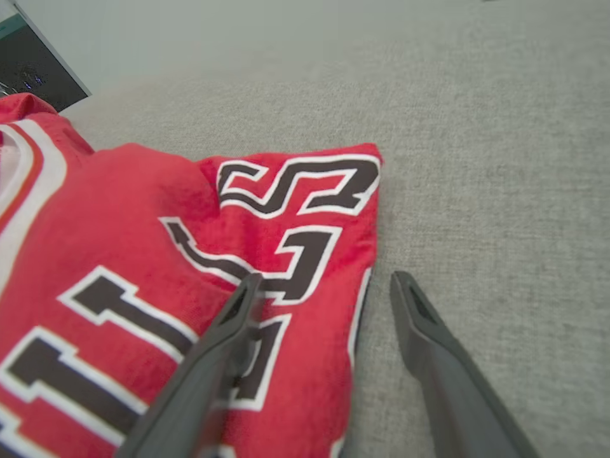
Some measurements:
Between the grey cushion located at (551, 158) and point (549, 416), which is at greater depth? the grey cushion located at (551, 158)
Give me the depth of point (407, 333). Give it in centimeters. 7.6 centimeters
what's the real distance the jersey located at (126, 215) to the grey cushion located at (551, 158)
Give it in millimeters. 134 millimeters
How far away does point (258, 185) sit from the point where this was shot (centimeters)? 12.2 centimeters
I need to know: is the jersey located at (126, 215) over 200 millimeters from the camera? no
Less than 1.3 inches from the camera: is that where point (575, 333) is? no
